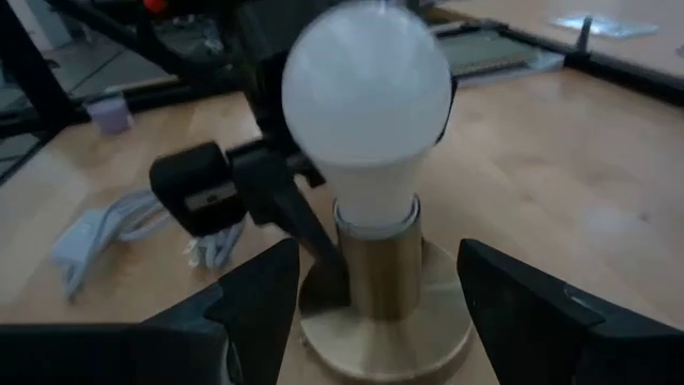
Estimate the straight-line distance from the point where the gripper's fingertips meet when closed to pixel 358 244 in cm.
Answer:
4.5

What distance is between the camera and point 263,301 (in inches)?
2.98

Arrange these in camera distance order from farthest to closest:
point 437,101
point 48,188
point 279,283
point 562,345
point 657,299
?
point 48,188
point 657,299
point 437,101
point 279,283
point 562,345

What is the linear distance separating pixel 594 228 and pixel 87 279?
35.7cm

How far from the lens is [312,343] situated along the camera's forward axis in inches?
6.80

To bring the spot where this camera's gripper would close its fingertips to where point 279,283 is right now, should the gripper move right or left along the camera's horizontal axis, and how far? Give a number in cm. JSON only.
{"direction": "left", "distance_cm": 2.7}

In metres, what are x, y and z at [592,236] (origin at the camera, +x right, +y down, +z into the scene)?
(0.162, 0.027, 0.226)

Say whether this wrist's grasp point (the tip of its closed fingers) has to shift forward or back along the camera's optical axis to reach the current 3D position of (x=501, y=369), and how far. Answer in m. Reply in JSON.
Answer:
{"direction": "back", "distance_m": 0.027}

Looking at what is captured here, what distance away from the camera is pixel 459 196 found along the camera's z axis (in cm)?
27.7

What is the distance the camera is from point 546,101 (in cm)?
39.4

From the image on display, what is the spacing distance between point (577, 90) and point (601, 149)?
0.459 ft

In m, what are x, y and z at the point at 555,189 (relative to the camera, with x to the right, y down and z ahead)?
(0.163, -0.005, 0.269)

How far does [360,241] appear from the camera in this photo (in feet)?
0.50

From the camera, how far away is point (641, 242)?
0.22 m

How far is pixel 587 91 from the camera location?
402 mm

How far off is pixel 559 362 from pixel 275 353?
0.06m

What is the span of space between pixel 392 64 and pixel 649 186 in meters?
0.27

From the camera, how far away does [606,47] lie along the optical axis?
0.51 metres

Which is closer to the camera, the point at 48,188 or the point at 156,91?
the point at 48,188

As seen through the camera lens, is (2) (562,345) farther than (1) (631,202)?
No

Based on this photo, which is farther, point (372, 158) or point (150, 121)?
point (150, 121)

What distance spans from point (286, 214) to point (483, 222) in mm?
148

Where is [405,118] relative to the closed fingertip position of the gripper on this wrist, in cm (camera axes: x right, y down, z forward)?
(0.8, -4.2, -0.1)

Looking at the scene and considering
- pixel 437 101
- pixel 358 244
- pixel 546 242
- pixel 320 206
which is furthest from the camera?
pixel 320 206

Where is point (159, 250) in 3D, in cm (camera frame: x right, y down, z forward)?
(-14.2, 4.2, 26.5)

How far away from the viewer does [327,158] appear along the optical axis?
0.378 feet

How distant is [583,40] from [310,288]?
0.51 metres
